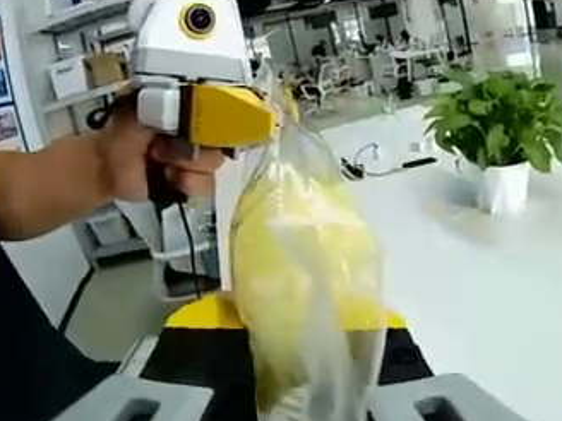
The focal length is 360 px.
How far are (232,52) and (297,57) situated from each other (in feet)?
18.162

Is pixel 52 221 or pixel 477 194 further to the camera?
pixel 477 194

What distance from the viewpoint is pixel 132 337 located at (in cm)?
174.7

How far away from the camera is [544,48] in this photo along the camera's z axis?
387.7cm

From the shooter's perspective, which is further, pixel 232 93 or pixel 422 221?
pixel 422 221

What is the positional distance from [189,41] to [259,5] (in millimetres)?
5671

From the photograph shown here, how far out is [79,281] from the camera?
7.242ft

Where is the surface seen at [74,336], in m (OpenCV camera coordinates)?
(-1.184, 0.800, 1.790)

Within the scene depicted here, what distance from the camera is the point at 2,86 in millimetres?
1571

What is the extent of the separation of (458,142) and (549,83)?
254 millimetres

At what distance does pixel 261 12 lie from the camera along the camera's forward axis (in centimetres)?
501.4

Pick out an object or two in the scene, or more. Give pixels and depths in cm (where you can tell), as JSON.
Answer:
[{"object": "clear plastic bag", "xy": [307, 295]}, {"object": "potted plant", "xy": [490, 132], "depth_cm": 59.3}]

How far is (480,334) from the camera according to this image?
475 millimetres

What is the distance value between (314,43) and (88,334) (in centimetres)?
508.4

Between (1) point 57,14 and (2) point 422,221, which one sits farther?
(1) point 57,14

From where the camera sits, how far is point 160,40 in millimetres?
203

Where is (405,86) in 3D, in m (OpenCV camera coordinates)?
(1.978, -1.905, 5.226)

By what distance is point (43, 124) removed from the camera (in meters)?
2.019
